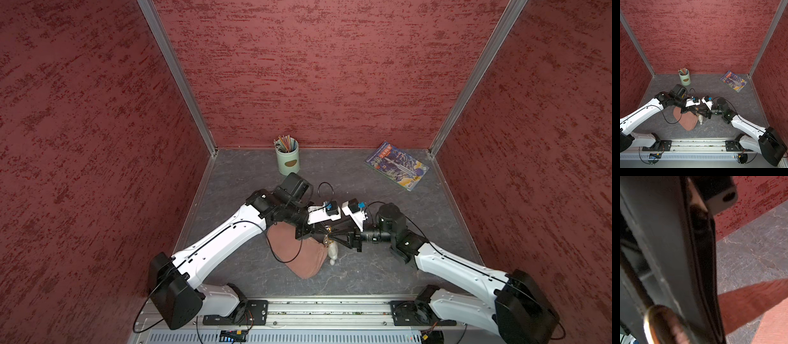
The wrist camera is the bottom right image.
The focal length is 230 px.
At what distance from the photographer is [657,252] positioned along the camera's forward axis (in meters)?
0.079

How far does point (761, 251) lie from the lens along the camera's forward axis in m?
0.507

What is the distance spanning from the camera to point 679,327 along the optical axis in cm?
8.2

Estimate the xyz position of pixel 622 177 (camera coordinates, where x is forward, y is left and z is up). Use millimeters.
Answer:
(79, 25, 24)

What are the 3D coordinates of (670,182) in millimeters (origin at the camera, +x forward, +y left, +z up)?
(77, 10, 22)

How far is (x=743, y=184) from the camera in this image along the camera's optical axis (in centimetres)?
65.9

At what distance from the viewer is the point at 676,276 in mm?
79

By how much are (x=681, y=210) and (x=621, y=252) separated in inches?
1.01

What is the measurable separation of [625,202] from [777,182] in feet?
2.162

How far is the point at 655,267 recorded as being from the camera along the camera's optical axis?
0.261ft

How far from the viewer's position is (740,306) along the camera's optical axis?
0.410ft

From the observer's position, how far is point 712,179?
4.75 inches

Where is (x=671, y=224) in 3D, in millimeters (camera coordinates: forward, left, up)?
(78, 10, 10)

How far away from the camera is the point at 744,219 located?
2.308 feet

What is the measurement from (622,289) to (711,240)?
53 millimetres
